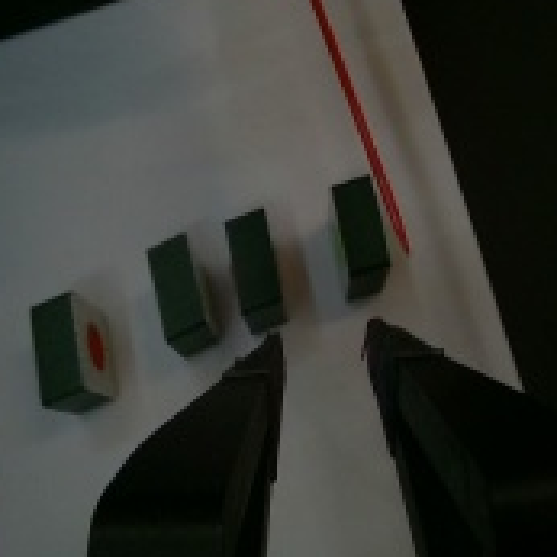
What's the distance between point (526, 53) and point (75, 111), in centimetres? around 25.8 centimetres
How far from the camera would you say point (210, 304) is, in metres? around 0.255 metres
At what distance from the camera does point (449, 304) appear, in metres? around 0.236 metres
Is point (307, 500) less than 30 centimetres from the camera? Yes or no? yes
